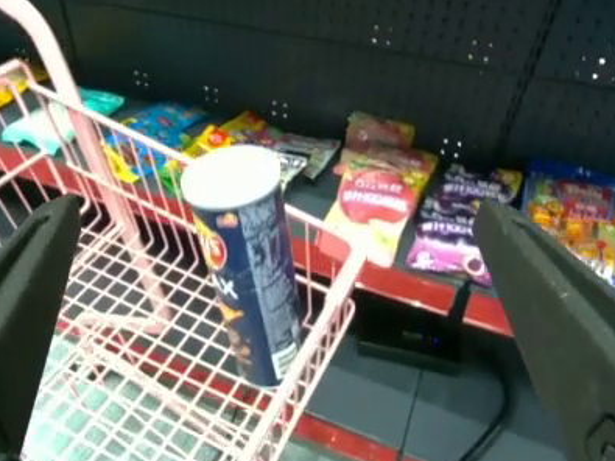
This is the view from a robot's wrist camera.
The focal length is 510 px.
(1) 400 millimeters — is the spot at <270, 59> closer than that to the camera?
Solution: No
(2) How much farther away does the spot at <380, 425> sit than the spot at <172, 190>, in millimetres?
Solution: 170 millimeters
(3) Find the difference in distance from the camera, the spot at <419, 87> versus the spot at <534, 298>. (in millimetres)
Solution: 734 millimeters
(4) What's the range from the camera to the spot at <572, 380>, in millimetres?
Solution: 94 millimeters
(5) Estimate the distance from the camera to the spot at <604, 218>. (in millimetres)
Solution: 747 millimeters
